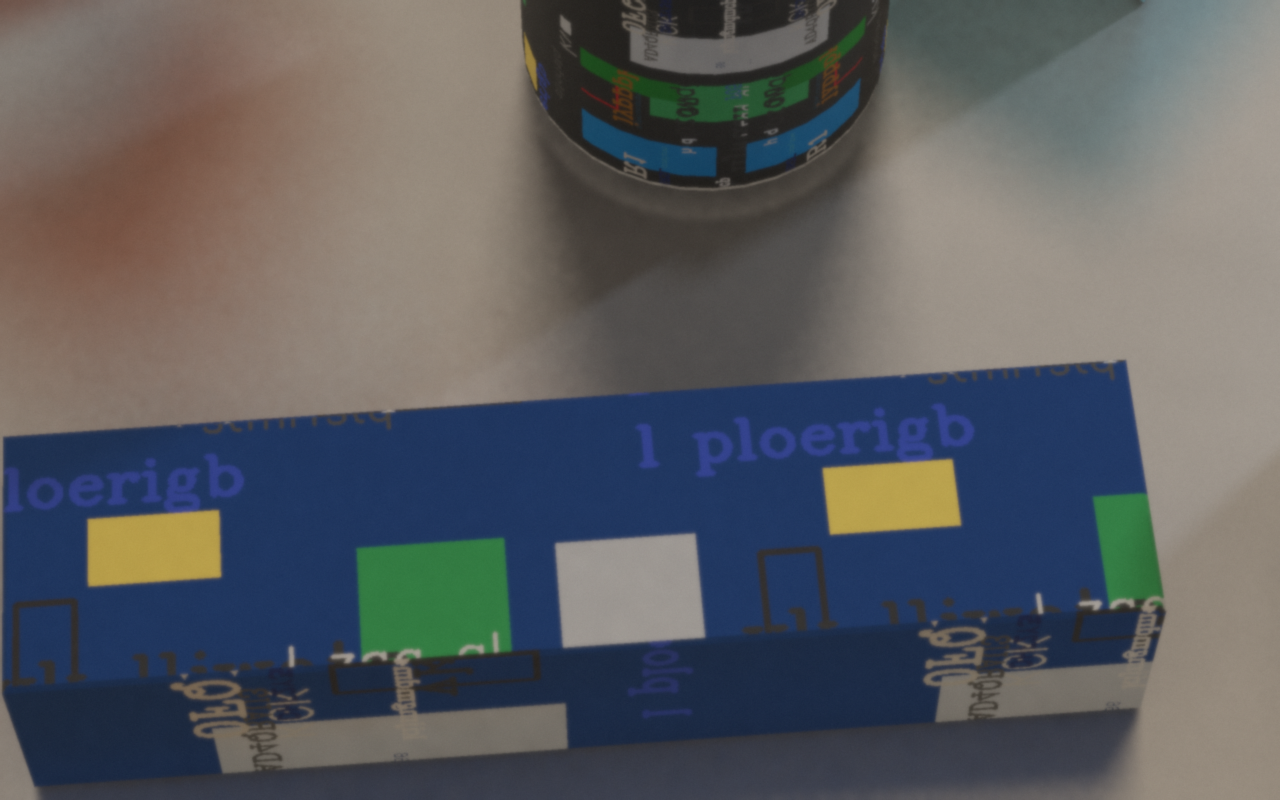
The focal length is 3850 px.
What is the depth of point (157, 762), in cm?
62.9
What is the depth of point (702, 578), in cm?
61.1
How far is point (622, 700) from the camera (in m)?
0.622
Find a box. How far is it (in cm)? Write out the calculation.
Position in the image: (576, 572)
Edges: (565, 398), (590, 746)
Apparent size = sqrt((590 - 565)^2 + (746 - 398)^2) = 349 px
Actual size: about 5.8 cm
Distance from the camera = focal length * actual size / apparent size = 3850 * 5.8 / 349 = 64.0 cm
